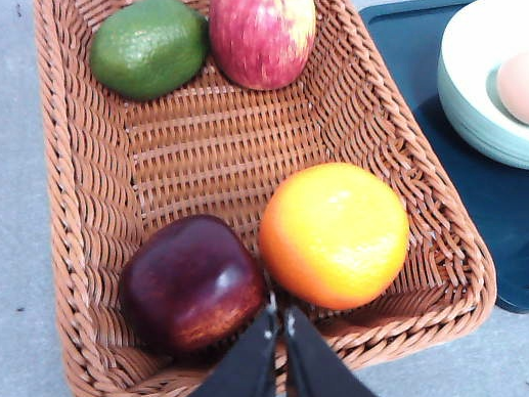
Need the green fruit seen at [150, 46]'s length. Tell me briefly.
Probably 8.0 centimeters.
